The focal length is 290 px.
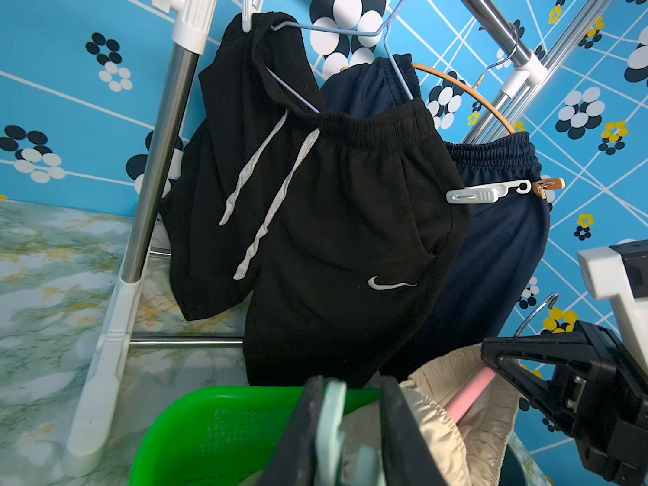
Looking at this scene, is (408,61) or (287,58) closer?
(287,58)

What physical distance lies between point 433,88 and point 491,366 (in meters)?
0.61

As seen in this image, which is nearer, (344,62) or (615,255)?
(615,255)

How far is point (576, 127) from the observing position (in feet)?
2.17

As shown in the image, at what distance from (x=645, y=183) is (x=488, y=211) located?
1.584 ft

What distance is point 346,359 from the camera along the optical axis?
440 mm

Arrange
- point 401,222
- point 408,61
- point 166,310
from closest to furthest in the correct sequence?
point 401,222 → point 408,61 → point 166,310

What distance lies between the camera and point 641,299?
18.0 cm

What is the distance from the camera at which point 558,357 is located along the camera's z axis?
0.22 m

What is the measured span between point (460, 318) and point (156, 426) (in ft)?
1.36

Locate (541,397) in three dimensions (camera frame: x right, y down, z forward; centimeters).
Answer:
(17.9, 11.9, 23.1)

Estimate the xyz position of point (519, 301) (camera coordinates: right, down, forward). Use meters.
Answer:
(0.521, 0.144, 0.740)

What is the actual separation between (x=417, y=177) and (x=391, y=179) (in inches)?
1.20

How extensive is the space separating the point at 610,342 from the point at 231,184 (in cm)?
44.1

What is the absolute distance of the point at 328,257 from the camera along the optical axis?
1.209 ft

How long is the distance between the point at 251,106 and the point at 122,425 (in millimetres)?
387

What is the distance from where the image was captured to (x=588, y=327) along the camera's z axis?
9.35 inches

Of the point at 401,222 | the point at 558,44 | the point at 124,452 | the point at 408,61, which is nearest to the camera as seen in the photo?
the point at 401,222

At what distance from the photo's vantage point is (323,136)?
1.141ft

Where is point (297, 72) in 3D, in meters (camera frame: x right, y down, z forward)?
(-0.032, -0.205, 0.367)

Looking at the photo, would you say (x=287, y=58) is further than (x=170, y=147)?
Yes

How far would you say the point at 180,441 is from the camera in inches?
12.90

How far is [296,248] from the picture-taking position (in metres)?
0.40
